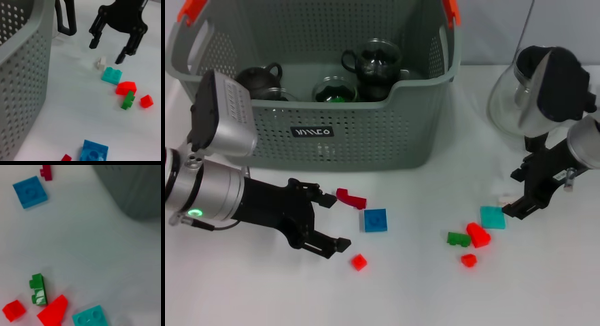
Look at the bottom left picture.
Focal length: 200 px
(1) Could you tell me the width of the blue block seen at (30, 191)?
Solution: 1.3 inches
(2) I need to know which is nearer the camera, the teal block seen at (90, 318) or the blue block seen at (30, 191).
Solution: The teal block
